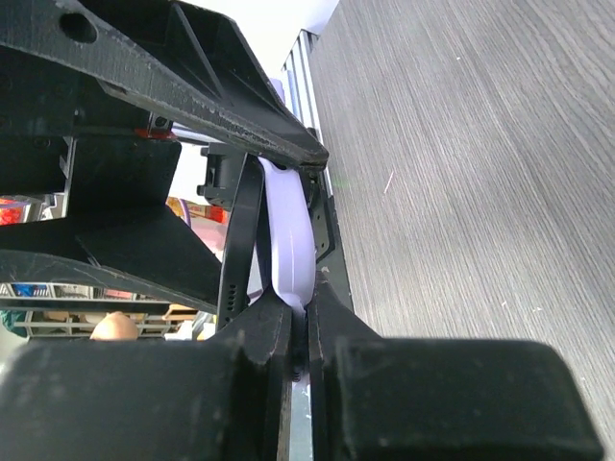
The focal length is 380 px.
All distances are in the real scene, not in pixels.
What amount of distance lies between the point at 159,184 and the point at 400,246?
0.758 ft

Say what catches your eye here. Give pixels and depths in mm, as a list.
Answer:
- lavender case [288,240]: 101 mm

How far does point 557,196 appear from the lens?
0.745 ft

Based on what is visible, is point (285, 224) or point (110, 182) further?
point (110, 182)

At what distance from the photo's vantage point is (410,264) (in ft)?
1.11

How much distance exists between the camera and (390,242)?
14.42 inches

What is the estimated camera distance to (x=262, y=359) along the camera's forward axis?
0.204 feet

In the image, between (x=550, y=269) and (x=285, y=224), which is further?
(x=550, y=269)

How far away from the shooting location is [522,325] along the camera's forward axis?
238 millimetres

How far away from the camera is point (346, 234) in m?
0.44

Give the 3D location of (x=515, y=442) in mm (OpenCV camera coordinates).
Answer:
(16, 16, 29)

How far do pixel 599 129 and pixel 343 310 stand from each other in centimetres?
20.7

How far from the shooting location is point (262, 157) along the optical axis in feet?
0.41

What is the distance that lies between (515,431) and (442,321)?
11.35 inches

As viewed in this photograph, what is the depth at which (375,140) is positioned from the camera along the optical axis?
16.13 inches

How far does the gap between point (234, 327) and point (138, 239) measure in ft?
0.36

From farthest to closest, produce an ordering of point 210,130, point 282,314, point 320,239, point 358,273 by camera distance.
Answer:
point 320,239, point 358,273, point 210,130, point 282,314

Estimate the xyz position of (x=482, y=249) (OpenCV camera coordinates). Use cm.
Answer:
(12.6, 1.4, 27.1)
